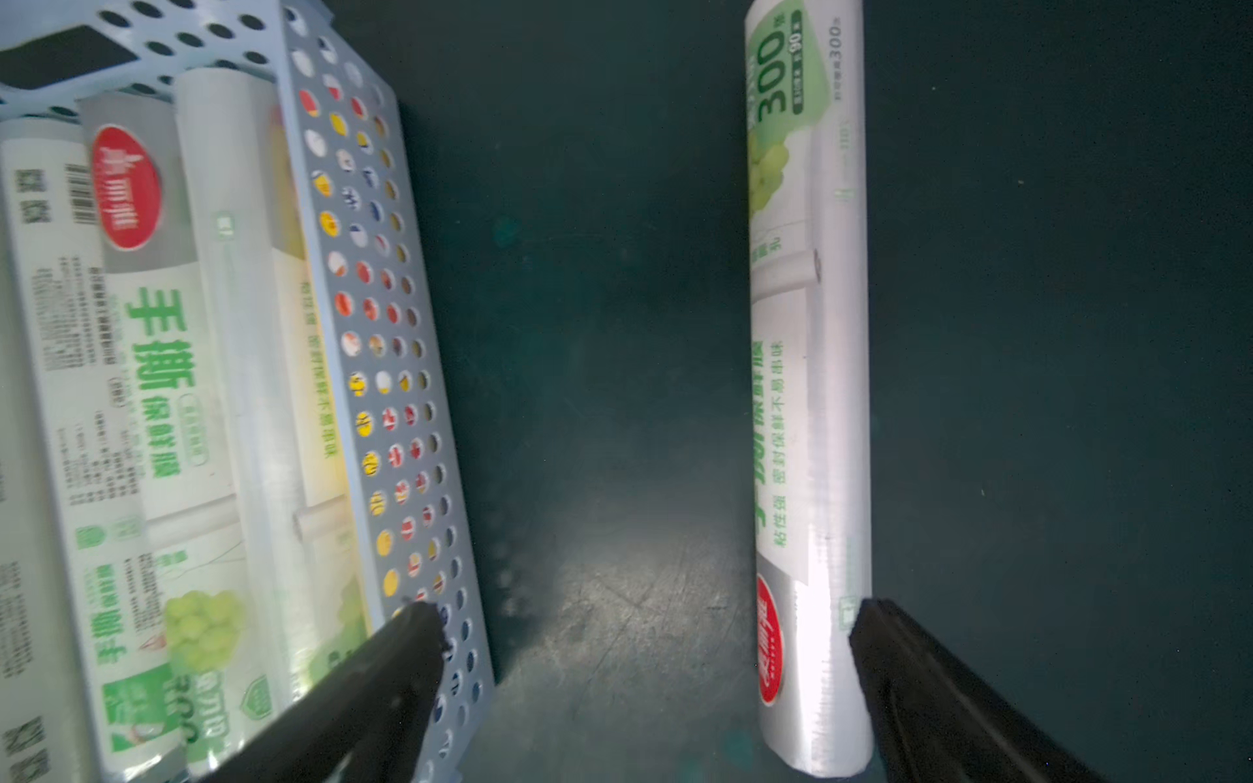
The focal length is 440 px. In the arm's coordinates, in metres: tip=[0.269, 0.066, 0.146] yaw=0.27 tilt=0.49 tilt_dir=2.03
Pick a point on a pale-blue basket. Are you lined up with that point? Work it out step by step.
Pale-blue basket: pixel (380, 338)
Spot straight below the gripper: (661, 492)
Offset right in the picture ≈ -0.120 m
Offset up in the picture ≈ 0.069 m
Picture right, in the arm's axes = (cos(yaw), sin(yaw)) = (cos(0.27), sin(0.27)) = (0.964, 0.267)
Picture up, in the arm's axes = (-sin(yaw), cos(yaw)) = (-0.267, 0.964)
Move = offset right × picture right + offset up × picture up = -0.120 × (0.964, 0.267) + 0.069 × (-0.267, 0.964) = (-0.134, 0.034) m
Target = tip + move = (0.269, 0.066) + (-0.134, 0.034) = (0.135, 0.100) m
Length of the move = √((-0.134)² + 0.034²) = 0.138 m
Lined up (within 0.02 m)? 0.138 ≥ 0.02, so no
